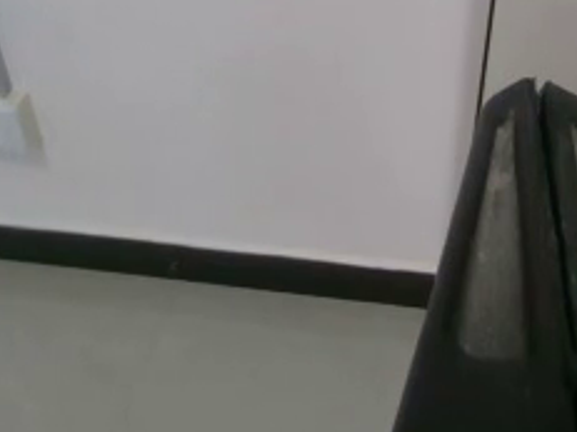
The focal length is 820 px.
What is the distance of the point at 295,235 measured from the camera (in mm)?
705

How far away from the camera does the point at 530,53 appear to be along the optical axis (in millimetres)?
326

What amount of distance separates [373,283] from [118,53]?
280mm

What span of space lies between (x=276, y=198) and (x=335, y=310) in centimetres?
12.1

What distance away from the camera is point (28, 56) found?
62.8 centimetres

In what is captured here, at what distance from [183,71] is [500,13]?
331 mm

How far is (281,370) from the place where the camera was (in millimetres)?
699

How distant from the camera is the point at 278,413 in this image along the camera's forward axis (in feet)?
2.215

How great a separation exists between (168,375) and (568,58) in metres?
0.476

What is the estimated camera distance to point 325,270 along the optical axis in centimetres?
72.1

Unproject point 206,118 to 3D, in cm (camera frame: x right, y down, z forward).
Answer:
(-5.8, -7.3, 63.3)

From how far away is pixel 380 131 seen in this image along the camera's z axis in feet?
1.980

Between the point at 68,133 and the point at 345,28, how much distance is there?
0.246 meters

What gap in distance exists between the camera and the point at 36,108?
0.664 metres

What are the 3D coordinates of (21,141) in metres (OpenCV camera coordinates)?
(-0.195, -0.059, 0.672)

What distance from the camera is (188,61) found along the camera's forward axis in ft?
1.961

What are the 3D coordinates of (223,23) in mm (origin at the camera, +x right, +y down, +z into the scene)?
(-42, -131, 568)
